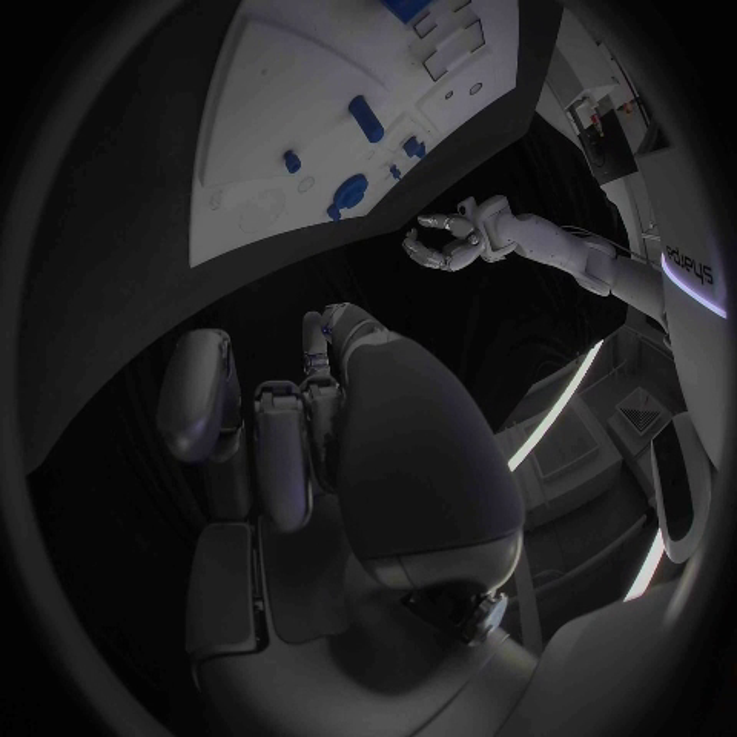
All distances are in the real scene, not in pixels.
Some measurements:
Question: Distance between pixel (271, 203) and pixel (212, 212) please
Answer: approximately 7.7 centimetres

Question: camera distance: pixel (208, 258) less than pixel (479, 344)?
Answer: yep

Question: Which of these is closer to the viewer: pixel (313, 208) or pixel (269, 160)?
Answer: pixel (269, 160)

